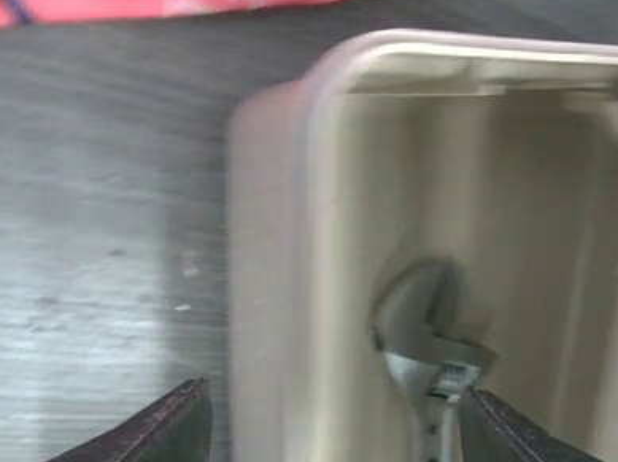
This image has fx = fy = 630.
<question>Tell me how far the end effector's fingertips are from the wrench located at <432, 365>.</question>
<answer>approx. 0.162 metres</answer>
